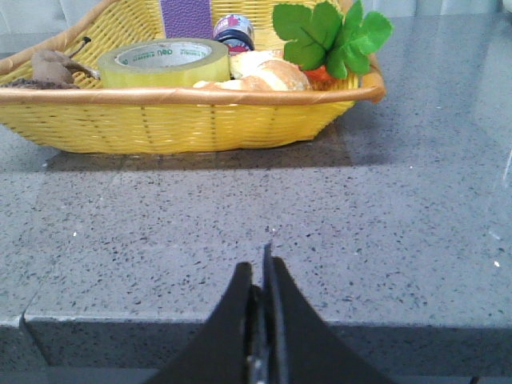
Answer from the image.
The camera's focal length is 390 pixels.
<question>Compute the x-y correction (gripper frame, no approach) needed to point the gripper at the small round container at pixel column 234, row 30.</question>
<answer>2.5 cm to the left, 7.5 cm up</answer>
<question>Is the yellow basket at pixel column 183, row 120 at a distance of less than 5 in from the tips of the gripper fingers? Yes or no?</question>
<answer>No</answer>
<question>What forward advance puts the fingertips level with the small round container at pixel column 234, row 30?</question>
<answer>34.9 cm</answer>
